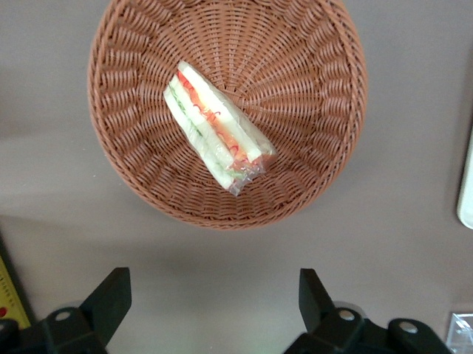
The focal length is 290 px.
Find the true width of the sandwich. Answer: 2.2 inches.
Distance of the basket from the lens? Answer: 12.9 inches.
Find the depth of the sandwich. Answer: 10.4 inches.
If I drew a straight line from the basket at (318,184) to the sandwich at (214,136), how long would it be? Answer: 5.4 inches.
